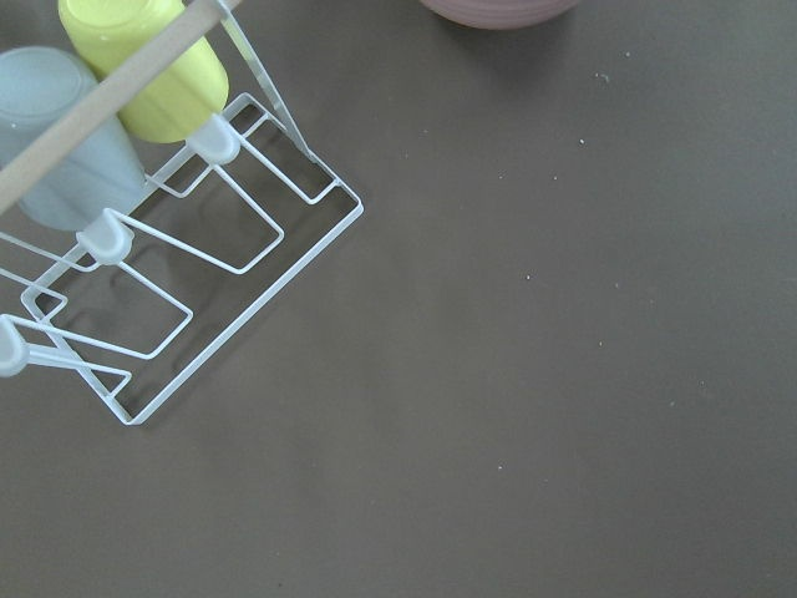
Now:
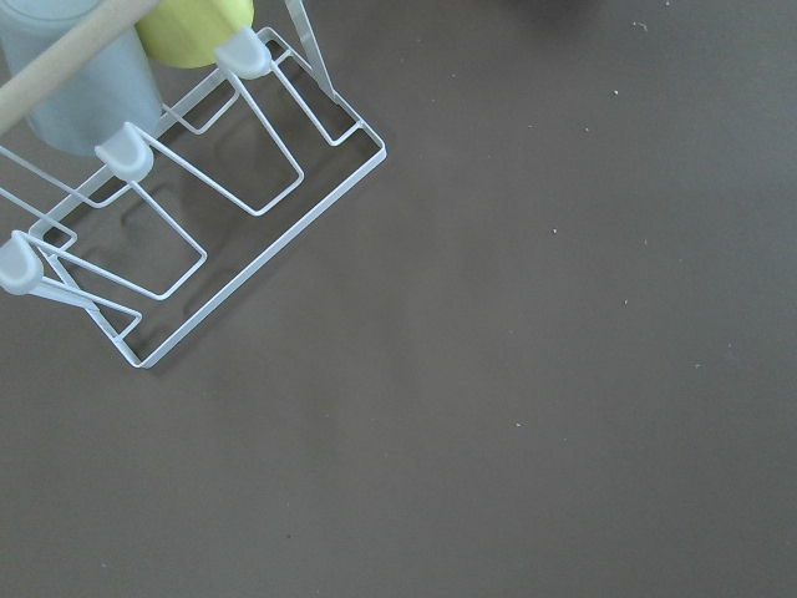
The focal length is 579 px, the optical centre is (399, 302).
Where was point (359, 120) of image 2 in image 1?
[335, 178]
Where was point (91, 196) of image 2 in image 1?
[78, 261]
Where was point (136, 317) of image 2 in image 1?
[126, 376]
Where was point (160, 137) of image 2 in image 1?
[142, 205]
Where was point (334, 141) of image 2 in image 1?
[312, 200]
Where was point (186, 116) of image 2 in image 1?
[167, 182]
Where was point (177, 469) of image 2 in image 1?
[169, 524]
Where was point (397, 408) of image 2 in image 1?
[381, 456]
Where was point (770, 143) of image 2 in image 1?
[732, 185]
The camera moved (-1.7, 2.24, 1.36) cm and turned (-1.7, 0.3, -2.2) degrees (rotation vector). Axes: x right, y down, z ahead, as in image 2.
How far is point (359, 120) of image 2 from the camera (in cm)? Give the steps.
Same point in image 1: (335, 178)
Lens distortion: small
Corrected for the turn = (335, 178) rotated by (1.7, -0.3, 2.2) degrees = (337, 157)
Shift in y = 157 - 120 = 37 px
Pixels from centre = 157 - 302 = -145 px
Depth = (focal length × move down - pixels from centre × move ahead) / shift = (579 × 2.24 - (-145) × 1.36) / 37 = (1296.96 - (-197.2)) / 37 = 1494.16 / 37 = 40.4 cm
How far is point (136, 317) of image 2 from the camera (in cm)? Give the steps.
Same point in image 1: (126, 376)
Lens distortion: small
Corrected for the turn = (126, 376) rotated by (1.7, -0.3, 2.2) degrees = (121, 348)
Shift in y = 348 - 317 = 31 px
Pixels from centre = 348 - 302 = 46 px
Depth = (focal length × move down - pixels from centre × move ahead) / shift = (579 × 2.24 - 46 × 1.36) / 31 = (1296.96 - 62.56) / 31 = 1234.4 / 31 = 39.8 cm
